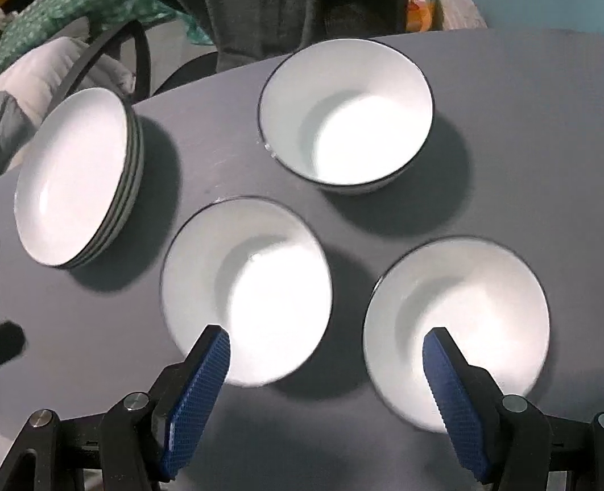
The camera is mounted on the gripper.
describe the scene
A grey table holds several white dishes with dark rims. Three bowls sit apart from each other, and a stack of shallower dishes is off to one side. Two black gripper fingers with blue ribbed pads reach in from the near edge, and there's some fabric beyond the table.
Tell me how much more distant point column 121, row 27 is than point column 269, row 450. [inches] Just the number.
8.6
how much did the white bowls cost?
Can't tell from a photo.
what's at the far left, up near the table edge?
It's a tilted stack of white dishes with dark rims.
